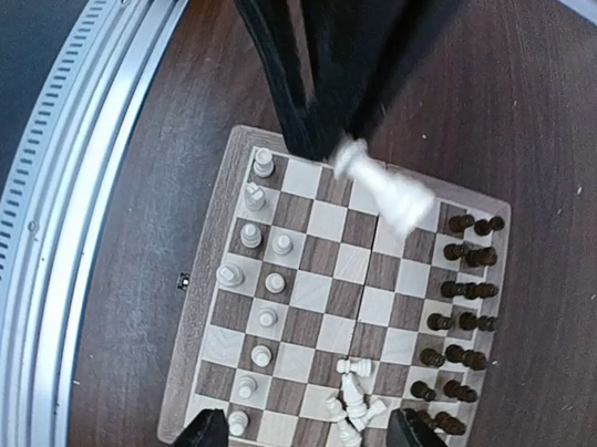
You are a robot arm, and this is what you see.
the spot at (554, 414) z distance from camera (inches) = 13.3
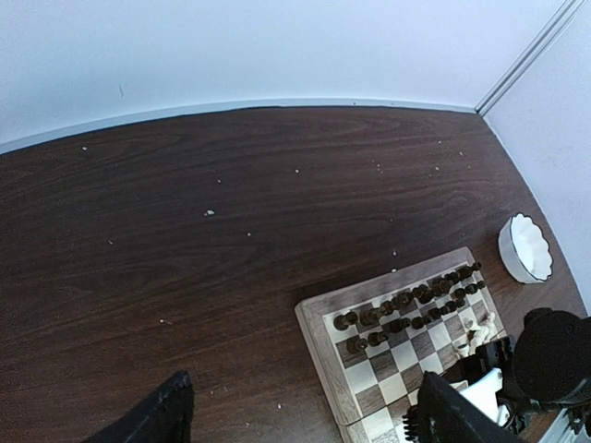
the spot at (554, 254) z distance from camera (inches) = 22.2
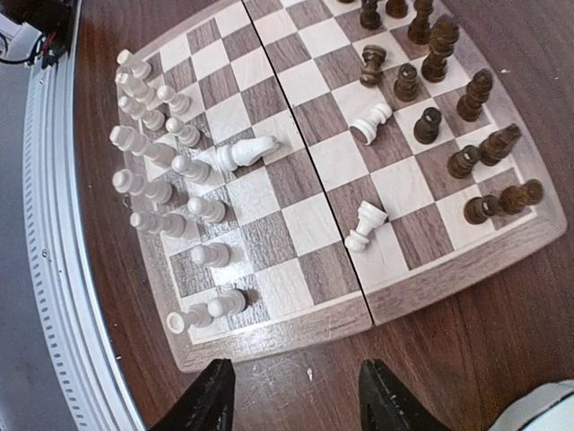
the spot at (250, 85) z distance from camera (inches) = 8.0
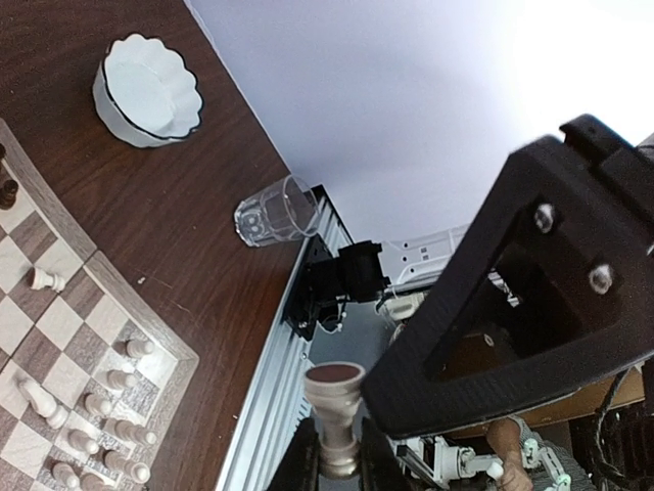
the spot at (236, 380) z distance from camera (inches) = 14.6
